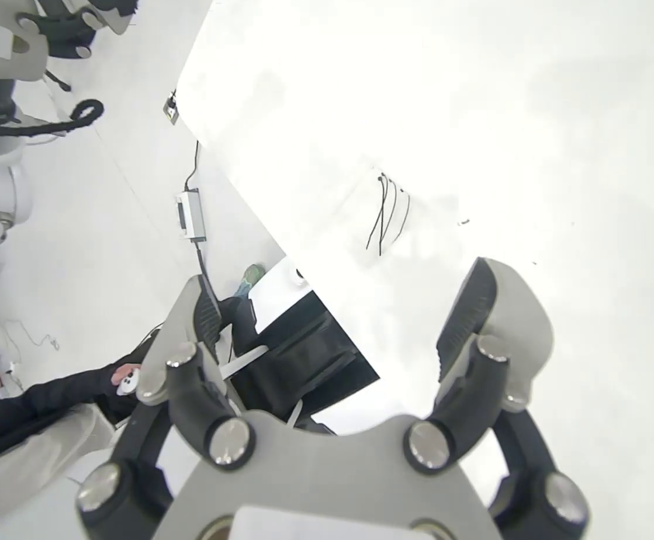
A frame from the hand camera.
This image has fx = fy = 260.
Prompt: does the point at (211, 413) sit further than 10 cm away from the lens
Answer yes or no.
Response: No.

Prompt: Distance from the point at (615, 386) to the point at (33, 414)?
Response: Best guess: 132.8 cm.

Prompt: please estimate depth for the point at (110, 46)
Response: Roughly 152.8 cm from the viewpoint.

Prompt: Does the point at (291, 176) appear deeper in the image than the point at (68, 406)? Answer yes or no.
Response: No.

